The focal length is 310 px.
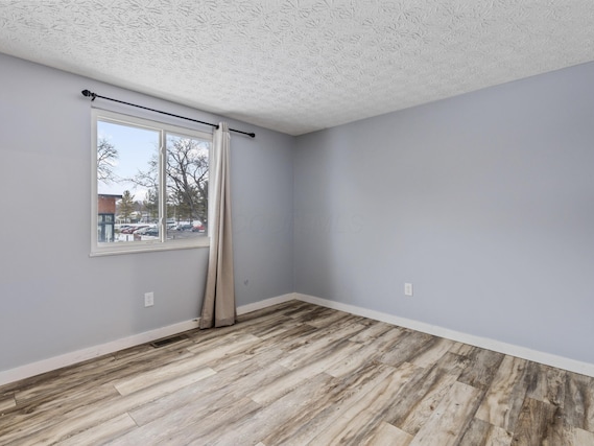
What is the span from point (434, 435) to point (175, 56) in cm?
289

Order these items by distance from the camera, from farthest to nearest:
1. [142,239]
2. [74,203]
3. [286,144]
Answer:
1. [286,144]
2. [142,239]
3. [74,203]

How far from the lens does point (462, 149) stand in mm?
2897

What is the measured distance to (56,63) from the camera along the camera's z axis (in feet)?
7.50

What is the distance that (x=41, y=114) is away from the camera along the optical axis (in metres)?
2.31

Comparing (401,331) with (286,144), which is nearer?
(401,331)

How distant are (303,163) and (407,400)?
3074 millimetres

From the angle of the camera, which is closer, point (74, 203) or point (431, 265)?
point (74, 203)

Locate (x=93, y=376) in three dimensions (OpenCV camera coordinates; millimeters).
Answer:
(-1505, 1134, 2282)

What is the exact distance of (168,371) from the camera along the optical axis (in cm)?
237

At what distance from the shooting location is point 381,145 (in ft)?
11.4

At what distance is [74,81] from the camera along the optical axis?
247 cm

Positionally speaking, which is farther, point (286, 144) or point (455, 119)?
point (286, 144)

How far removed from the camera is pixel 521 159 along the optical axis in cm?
257

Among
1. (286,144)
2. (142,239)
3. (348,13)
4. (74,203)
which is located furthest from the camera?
(286,144)

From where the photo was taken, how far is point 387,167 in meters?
3.44

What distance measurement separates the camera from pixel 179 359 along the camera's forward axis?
2.56 meters

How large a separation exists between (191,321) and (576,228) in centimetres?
349

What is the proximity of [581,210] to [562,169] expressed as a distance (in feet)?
1.11

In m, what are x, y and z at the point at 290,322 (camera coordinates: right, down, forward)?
(-0.07, 1.11, 3.46)

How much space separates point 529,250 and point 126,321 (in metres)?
3.51

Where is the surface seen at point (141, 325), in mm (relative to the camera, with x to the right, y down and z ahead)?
(-1450, 953, 2878)

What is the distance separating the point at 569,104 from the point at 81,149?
151 inches
